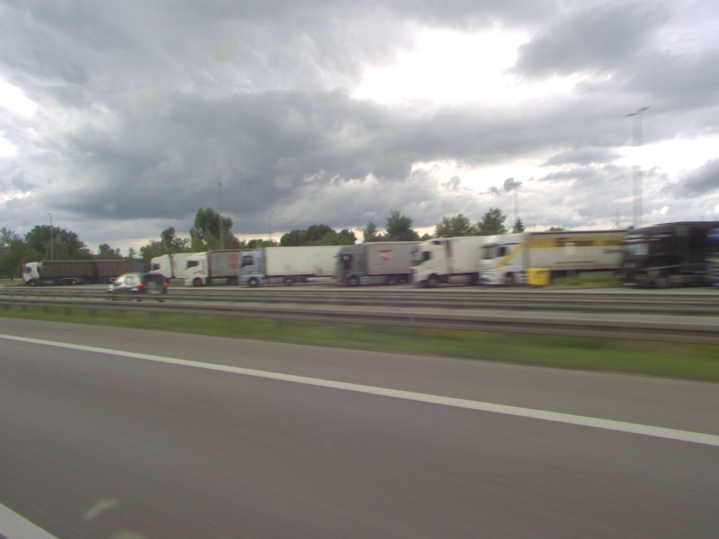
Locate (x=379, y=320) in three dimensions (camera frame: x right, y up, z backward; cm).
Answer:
(45, -110, -1027)

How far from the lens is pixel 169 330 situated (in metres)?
13.7

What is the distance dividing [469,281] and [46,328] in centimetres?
2947

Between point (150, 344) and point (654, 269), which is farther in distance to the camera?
point (654, 269)

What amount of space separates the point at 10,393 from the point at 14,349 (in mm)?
4774

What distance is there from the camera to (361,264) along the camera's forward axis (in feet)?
143

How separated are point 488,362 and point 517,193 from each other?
190 feet

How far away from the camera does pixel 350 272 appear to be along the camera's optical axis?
4352 centimetres

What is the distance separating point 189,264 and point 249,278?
10034mm

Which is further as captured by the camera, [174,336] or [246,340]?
[174,336]

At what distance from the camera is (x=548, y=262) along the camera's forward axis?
1345 inches

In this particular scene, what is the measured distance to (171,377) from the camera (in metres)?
7.30

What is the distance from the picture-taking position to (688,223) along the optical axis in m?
27.8

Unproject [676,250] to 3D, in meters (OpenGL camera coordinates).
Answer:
(20.05, 1.17, -27.94)

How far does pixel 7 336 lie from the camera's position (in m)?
12.7

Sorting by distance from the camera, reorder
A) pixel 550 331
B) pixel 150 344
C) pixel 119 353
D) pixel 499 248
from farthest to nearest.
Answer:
pixel 499 248, pixel 150 344, pixel 119 353, pixel 550 331

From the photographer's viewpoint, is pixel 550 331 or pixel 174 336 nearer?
pixel 550 331

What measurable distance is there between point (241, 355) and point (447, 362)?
4.05m

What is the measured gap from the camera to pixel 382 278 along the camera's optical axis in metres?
43.7

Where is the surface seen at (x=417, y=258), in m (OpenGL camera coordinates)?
(4.74, 0.88, -37.51)

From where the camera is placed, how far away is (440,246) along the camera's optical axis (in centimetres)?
3742

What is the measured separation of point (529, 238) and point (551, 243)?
1775 millimetres

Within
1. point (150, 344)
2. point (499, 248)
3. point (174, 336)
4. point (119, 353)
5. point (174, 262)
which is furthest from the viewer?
point (174, 262)
